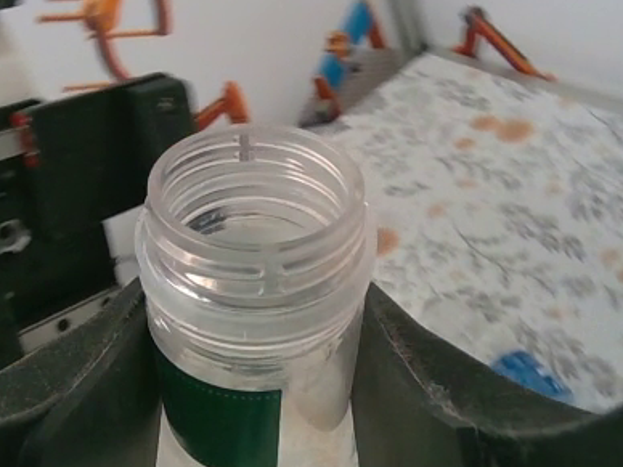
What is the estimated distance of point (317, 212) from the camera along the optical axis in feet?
0.40

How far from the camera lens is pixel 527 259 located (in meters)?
0.60

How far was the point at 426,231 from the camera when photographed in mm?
670

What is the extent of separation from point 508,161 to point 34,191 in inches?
22.65

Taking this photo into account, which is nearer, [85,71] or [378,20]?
[85,71]

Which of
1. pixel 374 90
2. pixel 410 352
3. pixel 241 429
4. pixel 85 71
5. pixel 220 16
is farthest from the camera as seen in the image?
pixel 374 90

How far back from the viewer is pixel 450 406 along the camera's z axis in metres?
0.07

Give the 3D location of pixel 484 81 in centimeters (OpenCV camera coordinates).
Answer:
(21.9, -19.5, 81.2)

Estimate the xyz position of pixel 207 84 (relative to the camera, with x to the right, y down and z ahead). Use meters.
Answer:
(-0.137, -0.198, 0.820)

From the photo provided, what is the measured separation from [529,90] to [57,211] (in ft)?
2.19

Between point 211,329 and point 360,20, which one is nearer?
point 211,329

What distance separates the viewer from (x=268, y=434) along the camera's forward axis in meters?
0.12

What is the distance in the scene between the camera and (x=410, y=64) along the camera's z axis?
0.90 m

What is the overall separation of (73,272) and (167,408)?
13.1 cm

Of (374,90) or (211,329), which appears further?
(374,90)

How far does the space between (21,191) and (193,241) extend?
14.6 cm

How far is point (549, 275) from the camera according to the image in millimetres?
579

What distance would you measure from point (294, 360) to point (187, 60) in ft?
2.42

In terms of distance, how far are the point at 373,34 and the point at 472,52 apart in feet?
0.48

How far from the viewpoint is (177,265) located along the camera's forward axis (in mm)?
105

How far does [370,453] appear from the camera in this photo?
11.8cm

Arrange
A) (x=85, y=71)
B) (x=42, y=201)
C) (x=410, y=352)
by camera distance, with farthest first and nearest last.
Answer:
(x=85, y=71) → (x=42, y=201) → (x=410, y=352)

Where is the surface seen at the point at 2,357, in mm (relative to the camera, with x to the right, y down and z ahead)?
(-104, 42, 207)
